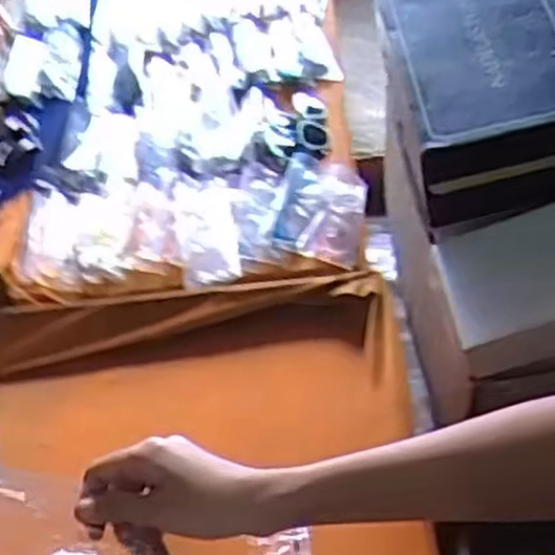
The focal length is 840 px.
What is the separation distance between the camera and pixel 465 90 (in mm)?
728

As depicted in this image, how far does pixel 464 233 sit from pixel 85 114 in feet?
2.23

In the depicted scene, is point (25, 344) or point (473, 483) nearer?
point (473, 483)

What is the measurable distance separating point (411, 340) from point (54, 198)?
1.688ft

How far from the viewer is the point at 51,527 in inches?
18.67

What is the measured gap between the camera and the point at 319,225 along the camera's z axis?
39.34 inches

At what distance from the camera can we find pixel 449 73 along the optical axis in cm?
74.6

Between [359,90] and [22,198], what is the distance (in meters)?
1.35

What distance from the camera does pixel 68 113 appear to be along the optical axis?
121.6cm

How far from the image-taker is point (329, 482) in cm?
45.2

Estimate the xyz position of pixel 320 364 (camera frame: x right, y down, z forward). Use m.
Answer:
(0.045, 0.091, 0.877)

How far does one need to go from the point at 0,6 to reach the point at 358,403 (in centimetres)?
83.2

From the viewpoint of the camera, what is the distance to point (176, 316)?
3.069ft

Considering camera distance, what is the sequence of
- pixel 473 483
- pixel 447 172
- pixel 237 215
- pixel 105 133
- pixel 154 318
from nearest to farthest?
1. pixel 473 483
2. pixel 447 172
3. pixel 154 318
4. pixel 237 215
5. pixel 105 133

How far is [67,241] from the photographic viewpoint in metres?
1.04

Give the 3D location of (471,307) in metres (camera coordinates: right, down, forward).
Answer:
(0.173, 0.027, 0.742)

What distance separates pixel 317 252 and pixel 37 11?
0.67 meters

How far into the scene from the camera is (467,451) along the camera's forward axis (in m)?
0.45

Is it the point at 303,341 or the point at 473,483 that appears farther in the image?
the point at 303,341

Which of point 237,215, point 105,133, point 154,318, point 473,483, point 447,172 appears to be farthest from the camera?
point 105,133

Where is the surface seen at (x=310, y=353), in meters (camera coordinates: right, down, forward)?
(0.034, 0.080, 0.883)

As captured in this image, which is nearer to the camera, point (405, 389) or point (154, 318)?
point (405, 389)

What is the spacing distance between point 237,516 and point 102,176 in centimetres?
77.3
